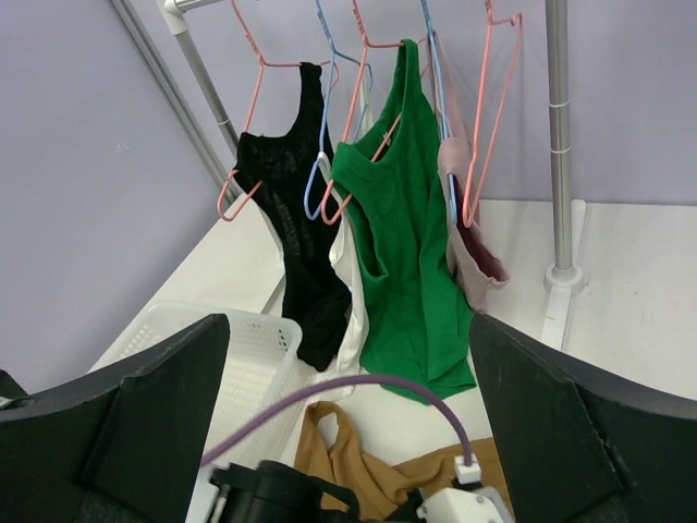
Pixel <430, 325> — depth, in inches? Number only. 25.0
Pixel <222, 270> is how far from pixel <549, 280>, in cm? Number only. 67.8
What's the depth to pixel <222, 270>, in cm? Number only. 97.2
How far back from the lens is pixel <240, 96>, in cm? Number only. 95.0
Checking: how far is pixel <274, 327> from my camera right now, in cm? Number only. 67.6
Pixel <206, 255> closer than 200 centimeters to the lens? yes
